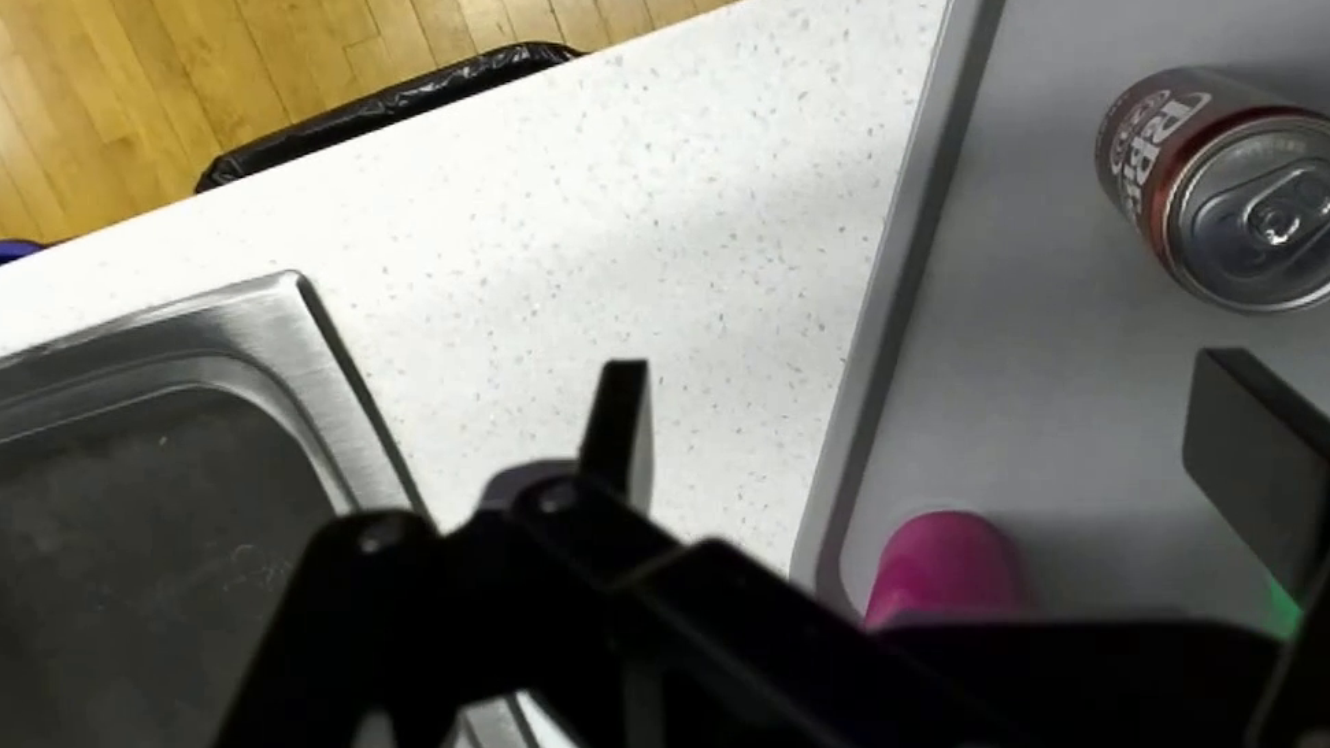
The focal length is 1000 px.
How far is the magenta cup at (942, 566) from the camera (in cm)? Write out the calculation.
Physical span ≈ 5.6 cm
Endpoints: (877, 571), (1018, 561)
Apparent span = sqrt((1018 - 877)^2 + (571 - 561)^2) = 141 px
Depth = focal length * physical span / apparent span = 1000 * 5.6 / 141 = 39.7 cm
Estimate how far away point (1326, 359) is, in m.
0.365
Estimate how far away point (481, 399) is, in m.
0.436
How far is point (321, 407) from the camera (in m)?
0.450
